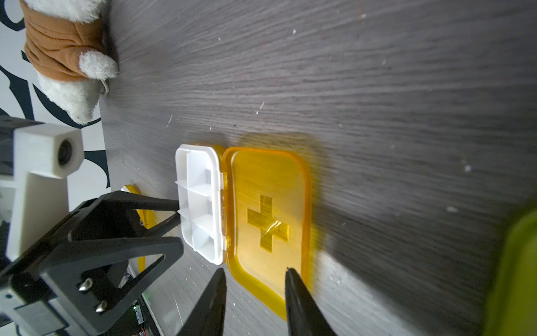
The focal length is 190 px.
What's the along-axis gap between the gripper tips and the lid at [263, 180]? Use cm. Roughly is fine. Reply in plain English.
Answer: Close to 4 cm.
If I want the jaws centered on the lid at [263, 180] vertically in the wrist view, how far up or down do I go? Use cm. Roughly is fine. Reply in plain English.
Answer: Just 3 cm up.
